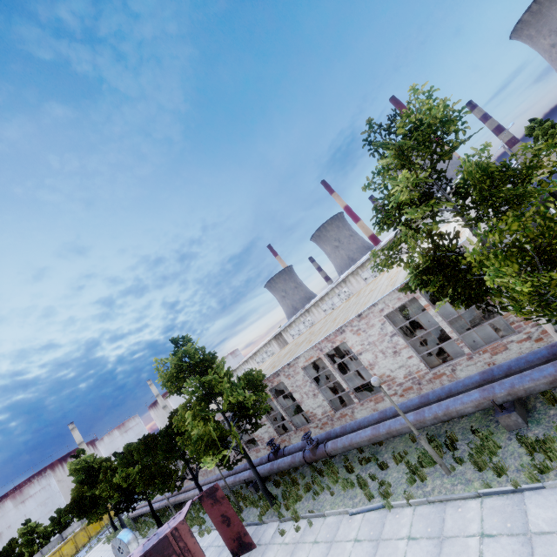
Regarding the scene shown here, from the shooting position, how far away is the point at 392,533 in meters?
8.01

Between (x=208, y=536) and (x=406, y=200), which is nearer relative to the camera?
(x=406, y=200)

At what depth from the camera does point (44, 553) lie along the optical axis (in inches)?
1843

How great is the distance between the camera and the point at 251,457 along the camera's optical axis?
869 inches

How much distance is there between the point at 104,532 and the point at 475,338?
5958cm

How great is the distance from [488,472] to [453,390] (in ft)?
8.86

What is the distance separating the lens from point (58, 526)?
174ft

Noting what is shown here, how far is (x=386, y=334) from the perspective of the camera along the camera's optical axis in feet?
43.4

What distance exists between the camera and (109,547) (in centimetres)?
3188

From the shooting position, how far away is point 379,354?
13688mm

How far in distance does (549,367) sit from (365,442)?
22.5 ft

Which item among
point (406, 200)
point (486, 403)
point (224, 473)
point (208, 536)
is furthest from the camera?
point (224, 473)

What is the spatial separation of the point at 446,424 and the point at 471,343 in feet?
19.9

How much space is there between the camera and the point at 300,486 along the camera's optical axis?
1402cm

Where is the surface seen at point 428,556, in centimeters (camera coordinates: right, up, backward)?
(364, -674, -675)

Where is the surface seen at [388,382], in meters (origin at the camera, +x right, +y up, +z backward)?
(5.45, -5.15, -13.80)

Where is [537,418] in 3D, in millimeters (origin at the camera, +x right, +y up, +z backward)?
(7510, -4052, -8078)

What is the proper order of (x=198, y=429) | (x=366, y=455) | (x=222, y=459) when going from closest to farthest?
(x=366, y=455)
(x=222, y=459)
(x=198, y=429)

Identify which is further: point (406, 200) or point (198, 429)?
point (198, 429)

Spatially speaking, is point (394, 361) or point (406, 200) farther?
point (394, 361)

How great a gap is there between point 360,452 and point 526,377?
312 inches

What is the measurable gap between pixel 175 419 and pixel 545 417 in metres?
14.1

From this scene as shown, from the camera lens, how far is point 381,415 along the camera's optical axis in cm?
1191
